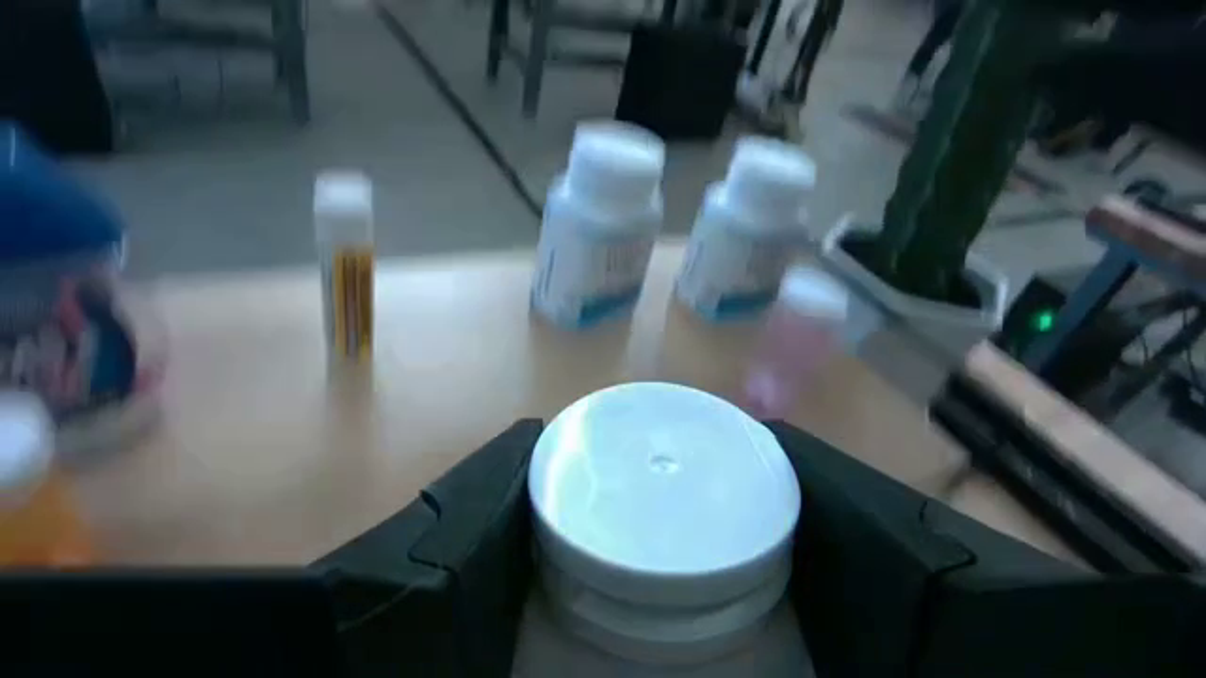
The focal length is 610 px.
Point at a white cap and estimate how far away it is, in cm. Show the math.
Position in the image: (617, 151)
Endpoints: (569, 155), (660, 173)
Span in the image = sqrt((660 - 569)**2 + (173 - 155)**2) = 93 px
Physical span ~ 4.0 cm
Depth = focal length * physical span / span in the image = 610 * 4.0 / 93 = 26.2 cm
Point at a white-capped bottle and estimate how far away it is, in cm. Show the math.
Position in the image: (336, 257)
Endpoints: (321, 266), (371, 264)
Span in the image = sqrt((371 - 321)**2 + (266 - 264)**2) = 50 px
Physical span ~ 1.7 cm
Depth = focal length * physical span / span in the image = 610 * 1.7 / 50 = 20.7 cm
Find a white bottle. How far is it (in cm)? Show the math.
Position in the image: (600, 226)
Endpoints: (545, 215), (654, 237)
Span in the image = sqrt((654 - 545)**2 + (237 - 215)**2) = 111 px
Physical span ~ 5.2 cm
Depth = focal length * physical span / span in the image = 610 * 5.2 / 111 = 28.6 cm
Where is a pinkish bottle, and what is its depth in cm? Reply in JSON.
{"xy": [801, 330], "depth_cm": 24.0}
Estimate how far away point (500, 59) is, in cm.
372.6
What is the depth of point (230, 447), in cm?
19.8
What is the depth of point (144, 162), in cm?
208.0
